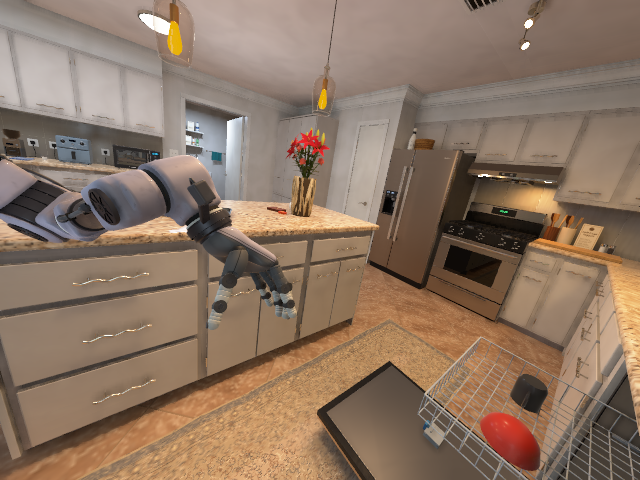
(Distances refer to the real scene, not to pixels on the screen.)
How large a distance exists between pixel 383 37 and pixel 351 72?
2.607 feet

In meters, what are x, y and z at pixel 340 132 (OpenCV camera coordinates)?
(0.349, -1.831, 3.863)

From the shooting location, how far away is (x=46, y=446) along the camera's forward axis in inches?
36.73

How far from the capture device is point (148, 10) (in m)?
2.104

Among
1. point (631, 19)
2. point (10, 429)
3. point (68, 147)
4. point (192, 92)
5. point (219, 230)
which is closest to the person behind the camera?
point (219, 230)

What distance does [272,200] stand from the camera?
4.807m

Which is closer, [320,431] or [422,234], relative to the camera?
[320,431]

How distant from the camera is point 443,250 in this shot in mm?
2711

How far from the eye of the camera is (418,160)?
9.178 ft

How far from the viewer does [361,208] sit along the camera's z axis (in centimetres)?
361.2

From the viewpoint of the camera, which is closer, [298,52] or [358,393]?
[358,393]

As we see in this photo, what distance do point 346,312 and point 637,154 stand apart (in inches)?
106.13

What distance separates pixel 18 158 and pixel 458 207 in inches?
195.41

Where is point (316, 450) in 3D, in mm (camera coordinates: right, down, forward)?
(-16, 982, 1058)

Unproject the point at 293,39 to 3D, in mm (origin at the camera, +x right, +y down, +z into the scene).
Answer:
(-258, -1952, 2208)

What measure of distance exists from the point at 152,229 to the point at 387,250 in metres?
2.834

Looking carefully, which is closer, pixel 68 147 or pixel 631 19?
pixel 631 19

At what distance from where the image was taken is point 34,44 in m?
2.359

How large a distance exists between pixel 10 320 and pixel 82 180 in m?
2.817

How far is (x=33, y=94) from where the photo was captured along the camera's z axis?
2448 mm

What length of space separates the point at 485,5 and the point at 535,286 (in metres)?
2.284

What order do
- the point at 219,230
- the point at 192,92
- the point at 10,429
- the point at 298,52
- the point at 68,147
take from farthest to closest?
the point at 192,92 > the point at 68,147 > the point at 298,52 > the point at 10,429 > the point at 219,230

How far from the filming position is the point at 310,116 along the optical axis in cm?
370.4
